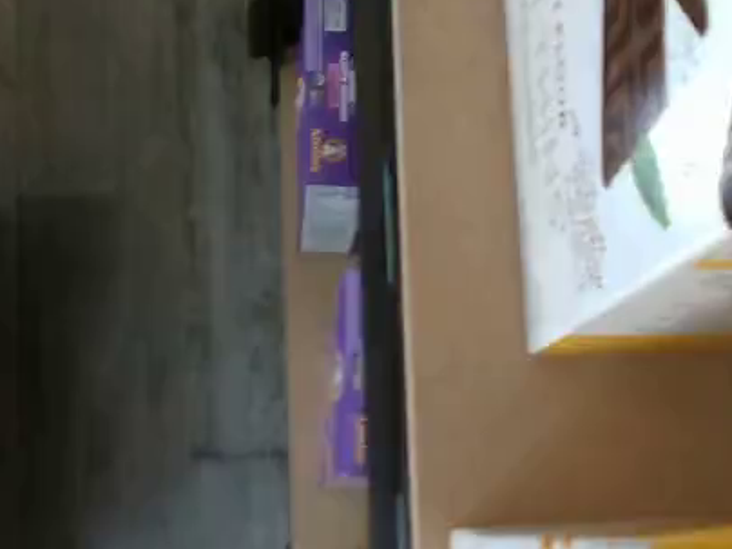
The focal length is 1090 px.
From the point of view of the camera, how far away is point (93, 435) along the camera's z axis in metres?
0.944

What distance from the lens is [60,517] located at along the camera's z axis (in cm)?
92.6

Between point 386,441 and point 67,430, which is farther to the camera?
point 67,430

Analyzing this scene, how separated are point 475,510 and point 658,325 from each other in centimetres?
6.2

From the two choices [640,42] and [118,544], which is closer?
[640,42]

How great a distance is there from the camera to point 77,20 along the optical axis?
1.032m

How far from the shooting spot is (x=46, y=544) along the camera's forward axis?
3.017ft

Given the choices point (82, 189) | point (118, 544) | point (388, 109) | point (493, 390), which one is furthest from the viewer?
point (82, 189)

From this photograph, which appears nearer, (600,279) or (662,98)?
(662,98)

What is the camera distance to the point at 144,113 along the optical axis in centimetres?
101.8

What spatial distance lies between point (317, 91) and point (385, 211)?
0.476 metres

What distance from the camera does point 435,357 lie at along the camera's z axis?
0.843ft

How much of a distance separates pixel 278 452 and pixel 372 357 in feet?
2.199

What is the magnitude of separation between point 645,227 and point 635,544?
72mm

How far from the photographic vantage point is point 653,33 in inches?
6.86

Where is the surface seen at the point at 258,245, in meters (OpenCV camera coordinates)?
(-0.099, -0.026, 1.000)

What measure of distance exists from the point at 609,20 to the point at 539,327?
0.262 ft

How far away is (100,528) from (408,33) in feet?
2.443

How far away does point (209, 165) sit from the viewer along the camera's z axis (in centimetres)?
101.3

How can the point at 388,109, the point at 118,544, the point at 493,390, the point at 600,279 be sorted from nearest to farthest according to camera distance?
the point at 600,279
the point at 493,390
the point at 388,109
the point at 118,544

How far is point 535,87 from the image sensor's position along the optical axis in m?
0.245

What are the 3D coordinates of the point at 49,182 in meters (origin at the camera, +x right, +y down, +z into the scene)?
(-0.283, -0.082, 0.993)

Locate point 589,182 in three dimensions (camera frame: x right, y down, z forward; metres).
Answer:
(0.043, -0.018, 0.208)
